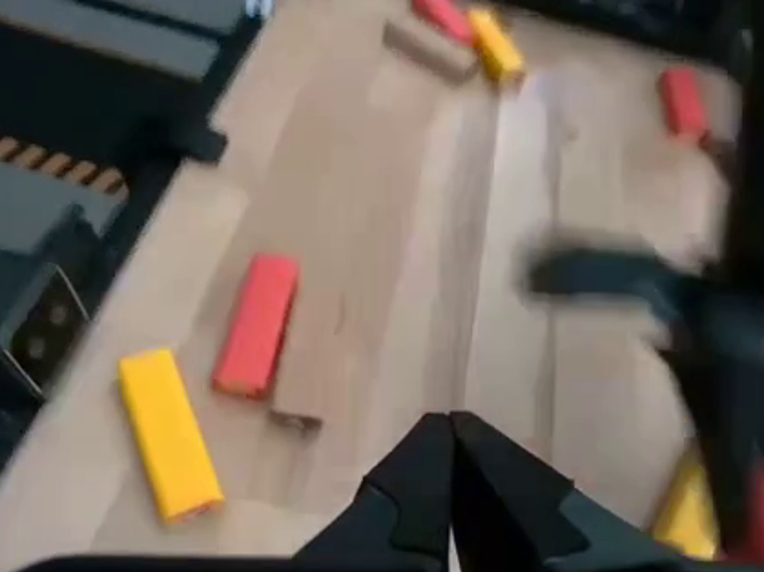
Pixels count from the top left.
### Panning which way, left or right, would bring the yellow block @ (183, 476) through the centre of the view before it exits?
Left.

### With respect to the yellow block @ (183, 476), does a rightward slide of the gripper in the camera image move it toward it or away from it?
Away from it.

